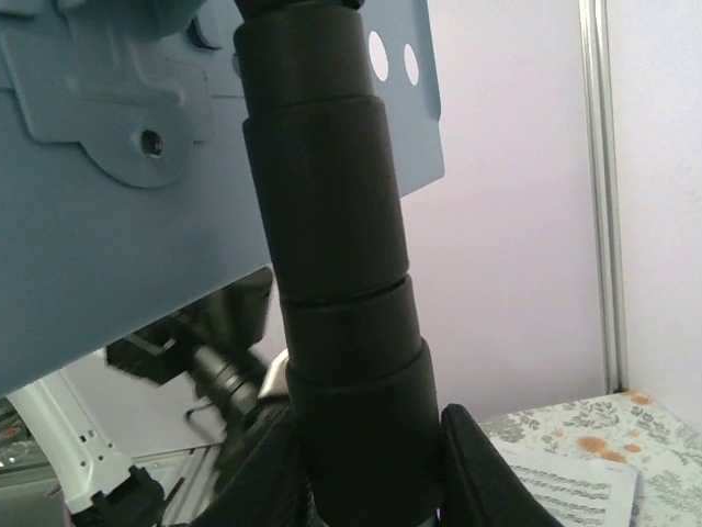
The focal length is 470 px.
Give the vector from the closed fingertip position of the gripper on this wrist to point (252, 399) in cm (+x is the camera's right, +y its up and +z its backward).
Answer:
(-7.7, -6.5, -25.3)

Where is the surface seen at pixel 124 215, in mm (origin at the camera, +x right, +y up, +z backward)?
(-46, 10, -97)

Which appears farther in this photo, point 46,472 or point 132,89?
point 46,472

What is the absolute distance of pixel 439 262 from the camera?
0.82 m

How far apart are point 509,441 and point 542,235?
0.35 m

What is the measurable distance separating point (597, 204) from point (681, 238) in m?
0.18

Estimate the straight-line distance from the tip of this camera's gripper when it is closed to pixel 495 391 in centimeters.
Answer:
84.0

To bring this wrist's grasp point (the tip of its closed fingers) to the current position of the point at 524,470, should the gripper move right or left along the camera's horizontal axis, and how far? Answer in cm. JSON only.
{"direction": "right", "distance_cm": 24.5}

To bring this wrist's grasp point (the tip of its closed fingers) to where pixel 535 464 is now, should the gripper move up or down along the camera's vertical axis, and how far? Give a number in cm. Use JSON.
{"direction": "down", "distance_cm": 25.9}

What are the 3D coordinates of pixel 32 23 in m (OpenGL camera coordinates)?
(-0.056, 0.042, -0.085)

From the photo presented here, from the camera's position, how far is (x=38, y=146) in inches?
3.35

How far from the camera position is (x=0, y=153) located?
0.08 meters

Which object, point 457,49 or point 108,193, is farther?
point 457,49

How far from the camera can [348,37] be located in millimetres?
78

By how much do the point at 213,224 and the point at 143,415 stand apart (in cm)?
87.8

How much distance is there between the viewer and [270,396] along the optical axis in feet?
1.11

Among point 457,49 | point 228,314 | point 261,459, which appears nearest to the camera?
point 261,459

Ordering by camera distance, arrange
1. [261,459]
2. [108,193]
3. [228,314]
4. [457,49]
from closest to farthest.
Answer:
[261,459] → [108,193] → [228,314] → [457,49]

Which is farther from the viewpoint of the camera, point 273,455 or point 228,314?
point 228,314

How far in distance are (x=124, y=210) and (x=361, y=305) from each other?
5.3 centimetres

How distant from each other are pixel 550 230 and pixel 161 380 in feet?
2.19

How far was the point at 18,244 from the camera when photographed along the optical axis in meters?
0.08

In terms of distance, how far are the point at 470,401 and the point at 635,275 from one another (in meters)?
0.36

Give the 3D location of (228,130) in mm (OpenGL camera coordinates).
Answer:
(-30, 33, -117)

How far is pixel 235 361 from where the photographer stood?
1.262ft

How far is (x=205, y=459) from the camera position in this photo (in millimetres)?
844

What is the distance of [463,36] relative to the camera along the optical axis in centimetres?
74.3
